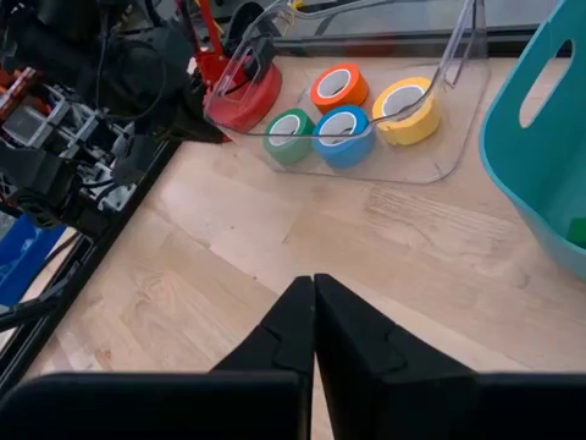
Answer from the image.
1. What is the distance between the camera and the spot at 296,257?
0.404 meters
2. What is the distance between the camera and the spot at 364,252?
0.364 meters
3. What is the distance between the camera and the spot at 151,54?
0.344 meters
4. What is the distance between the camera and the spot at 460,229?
0.327 meters
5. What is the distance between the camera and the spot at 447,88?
0.402 meters
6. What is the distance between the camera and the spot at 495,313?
0.284 meters
